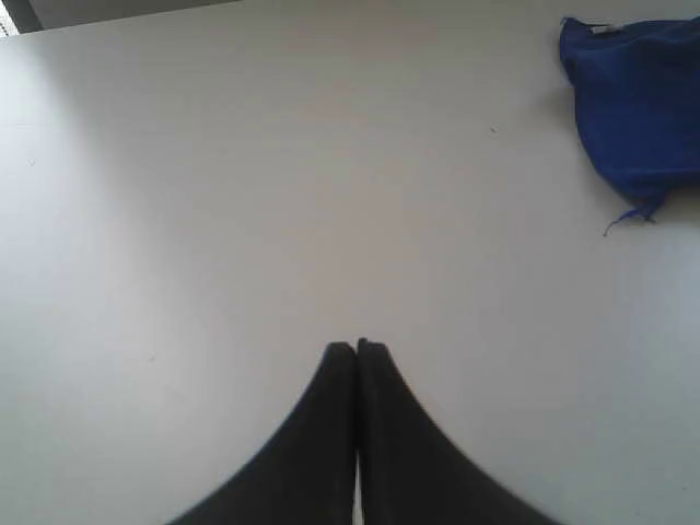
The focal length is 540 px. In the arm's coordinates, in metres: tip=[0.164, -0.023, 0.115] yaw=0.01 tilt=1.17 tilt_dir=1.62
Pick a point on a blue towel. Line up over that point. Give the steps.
Blue towel: at (640, 104)
Going straight down, the gripper lands: below the picture
Offset right in the picture ~ 0.186 m
Offset up in the picture ~ 0.260 m
Picture right, in the arm's axes = (cos(yaw), sin(yaw)) = (cos(0.01), sin(0.01)) = (1.000, 0.010)
Picture up, in the arm's axes = (-sin(yaw), cos(yaw)) = (-0.010, 1.000)
Move = offset right * picture right + offset up * picture up = 0.186 * (1.000, 0.010) + 0.260 * (-0.010, 1.000) = (0.183, 0.262) m
Target = tip + move = (0.164, -0.023) + (0.183, 0.262) = (0.347, 0.239) m
Distance to move = sqrt(0.183**2 + 0.262**2) = 0.320 m
Already lined up (within 0.02 m)? 0.320 >= 0.02, so no
